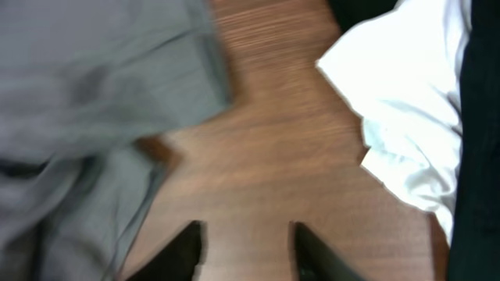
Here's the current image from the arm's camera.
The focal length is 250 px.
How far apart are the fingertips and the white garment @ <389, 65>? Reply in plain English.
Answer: Estimated at 0.178 m.
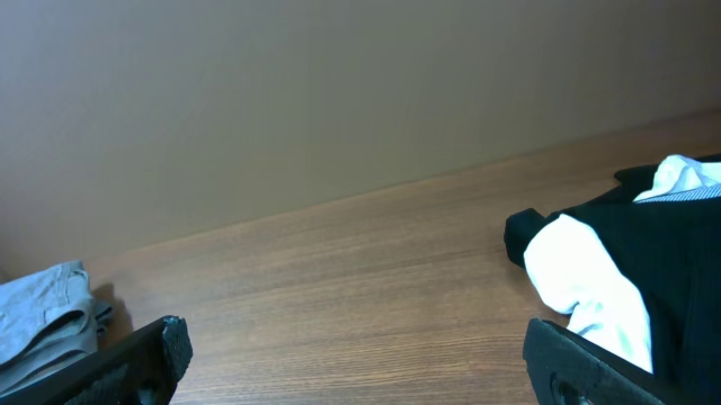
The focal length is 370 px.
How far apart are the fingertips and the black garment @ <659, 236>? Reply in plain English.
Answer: Estimated at 0.350 m.
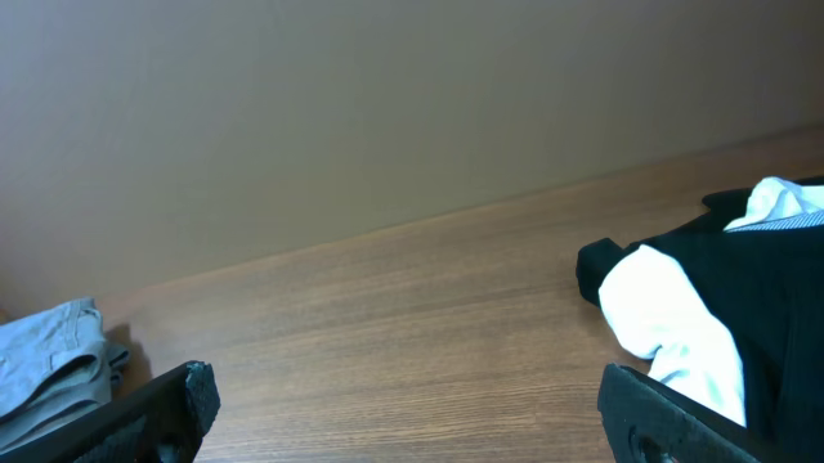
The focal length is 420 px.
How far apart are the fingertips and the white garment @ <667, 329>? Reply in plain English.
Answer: Estimated at 0.261 m.
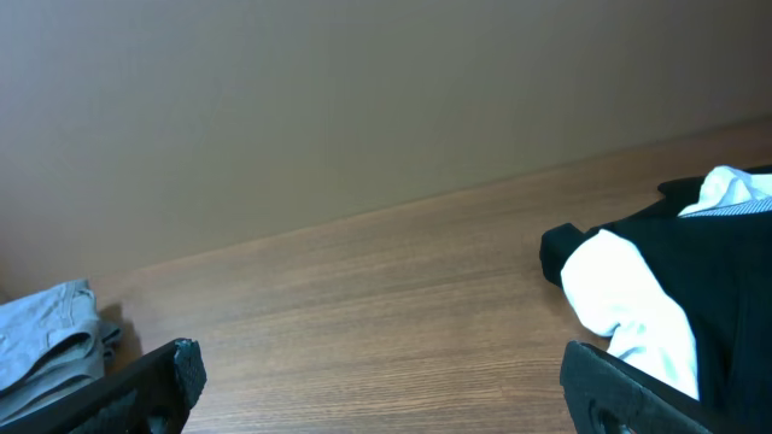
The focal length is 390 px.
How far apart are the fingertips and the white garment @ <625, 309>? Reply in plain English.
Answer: Estimated at 0.261 m.
